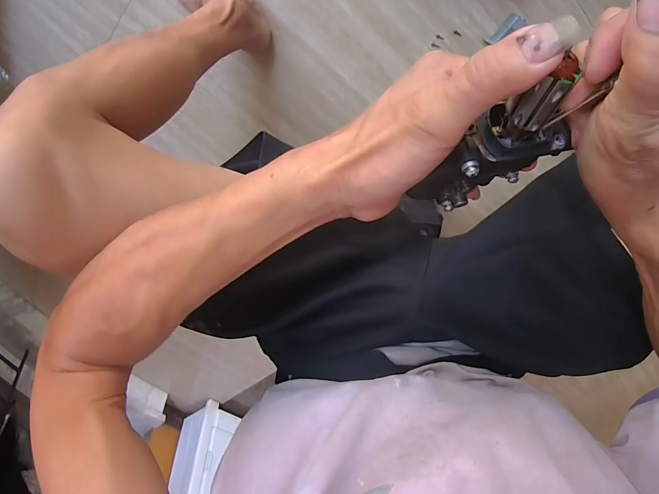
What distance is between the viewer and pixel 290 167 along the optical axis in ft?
0.61

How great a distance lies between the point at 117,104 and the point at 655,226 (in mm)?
375

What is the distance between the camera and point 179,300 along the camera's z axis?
0.21 m

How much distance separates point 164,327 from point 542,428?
26.7 cm

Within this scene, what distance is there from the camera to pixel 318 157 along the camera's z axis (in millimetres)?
184

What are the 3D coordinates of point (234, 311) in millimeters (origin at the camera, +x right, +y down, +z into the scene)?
(-91, 60, 352)

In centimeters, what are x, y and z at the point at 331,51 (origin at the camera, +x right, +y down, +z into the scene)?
(-0.5, -30.2, 54.1)

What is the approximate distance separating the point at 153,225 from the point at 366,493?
18.7cm

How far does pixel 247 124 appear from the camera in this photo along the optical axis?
621 mm

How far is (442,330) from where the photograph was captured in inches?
13.86

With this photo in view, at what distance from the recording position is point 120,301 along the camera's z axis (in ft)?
0.67

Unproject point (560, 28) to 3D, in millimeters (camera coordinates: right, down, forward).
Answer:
(78, -79, 101)

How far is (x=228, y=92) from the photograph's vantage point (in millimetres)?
579

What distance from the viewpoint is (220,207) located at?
198mm

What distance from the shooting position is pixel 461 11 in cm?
46.5
